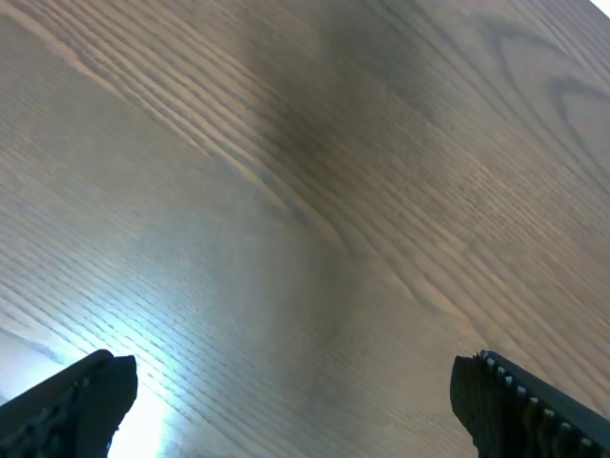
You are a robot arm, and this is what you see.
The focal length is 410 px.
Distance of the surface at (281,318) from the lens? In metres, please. 0.340 metres
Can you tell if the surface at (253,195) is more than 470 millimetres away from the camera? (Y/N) N
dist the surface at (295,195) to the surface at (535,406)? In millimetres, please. 284 millimetres
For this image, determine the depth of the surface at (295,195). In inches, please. 13.6 inches
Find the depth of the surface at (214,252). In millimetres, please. 330 millimetres
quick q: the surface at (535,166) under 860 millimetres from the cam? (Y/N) Y
